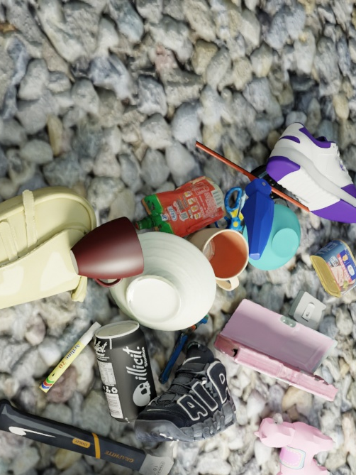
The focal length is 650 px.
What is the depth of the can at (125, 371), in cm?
103.6
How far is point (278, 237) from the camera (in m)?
1.123
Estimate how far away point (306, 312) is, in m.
1.212
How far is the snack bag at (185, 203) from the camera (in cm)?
106.8
